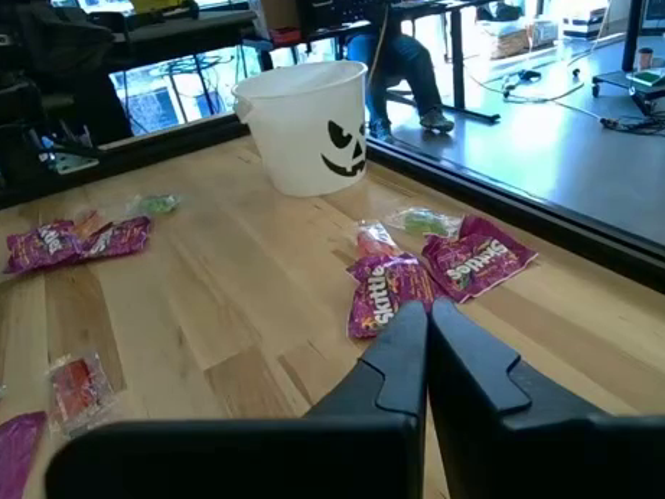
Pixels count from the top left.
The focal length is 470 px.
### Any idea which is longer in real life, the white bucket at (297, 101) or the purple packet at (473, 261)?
the white bucket

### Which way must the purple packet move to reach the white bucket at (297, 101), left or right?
left

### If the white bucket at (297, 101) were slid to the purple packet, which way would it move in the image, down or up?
down

